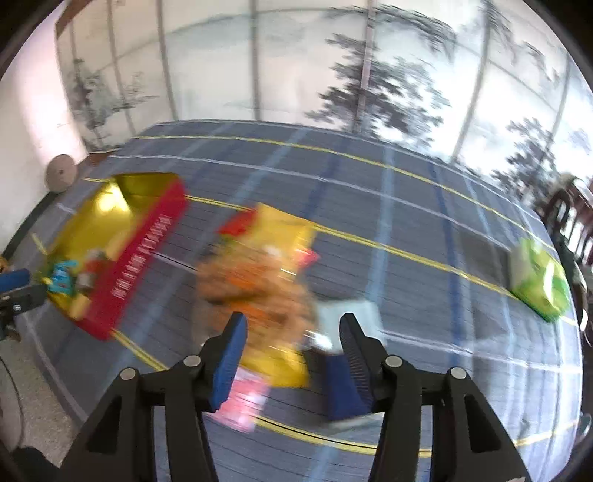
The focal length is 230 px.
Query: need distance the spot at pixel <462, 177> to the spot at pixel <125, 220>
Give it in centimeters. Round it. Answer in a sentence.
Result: It's about 68 centimeters.
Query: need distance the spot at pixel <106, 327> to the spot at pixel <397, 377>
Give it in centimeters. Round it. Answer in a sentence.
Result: It's about 26 centimeters.
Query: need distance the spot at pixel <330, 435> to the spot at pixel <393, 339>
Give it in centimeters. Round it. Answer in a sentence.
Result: It's about 11 centimeters.
